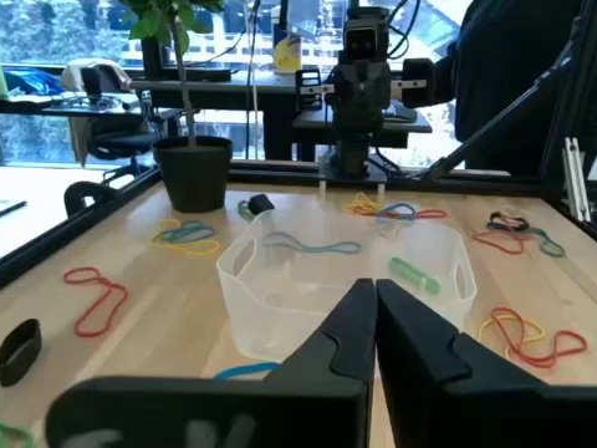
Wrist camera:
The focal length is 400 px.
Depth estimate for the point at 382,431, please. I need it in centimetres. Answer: 26.4 centimetres
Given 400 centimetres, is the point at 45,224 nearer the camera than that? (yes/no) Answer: yes
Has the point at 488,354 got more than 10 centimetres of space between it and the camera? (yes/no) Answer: no
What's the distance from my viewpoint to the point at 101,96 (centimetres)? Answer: 242.5 centimetres
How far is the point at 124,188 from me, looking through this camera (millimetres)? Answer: 668 millimetres
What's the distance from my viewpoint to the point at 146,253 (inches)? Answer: 19.6 inches
